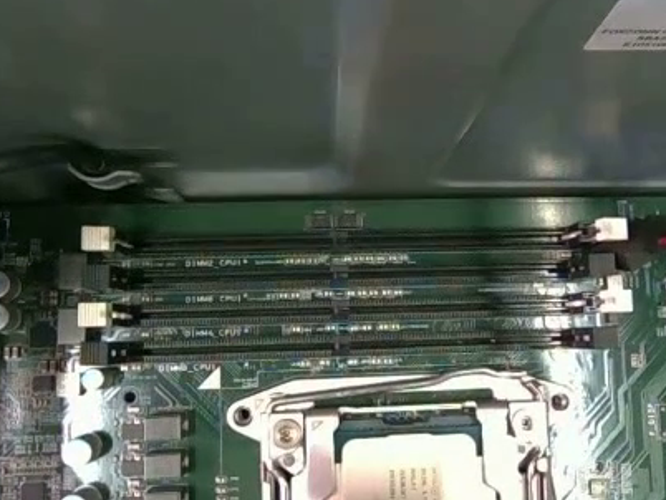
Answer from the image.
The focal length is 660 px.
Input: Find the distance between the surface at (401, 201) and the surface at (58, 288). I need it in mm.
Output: Around 104 millimetres.
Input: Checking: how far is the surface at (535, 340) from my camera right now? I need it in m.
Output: About 0.193 metres from the camera.
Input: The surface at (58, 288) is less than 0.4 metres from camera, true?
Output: Yes
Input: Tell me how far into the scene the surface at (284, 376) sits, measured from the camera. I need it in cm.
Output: I'd estimate 19.2 centimetres.
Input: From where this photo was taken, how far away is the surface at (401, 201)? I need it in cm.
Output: About 20.0 centimetres.
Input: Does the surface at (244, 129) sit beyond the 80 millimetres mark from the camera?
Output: Yes
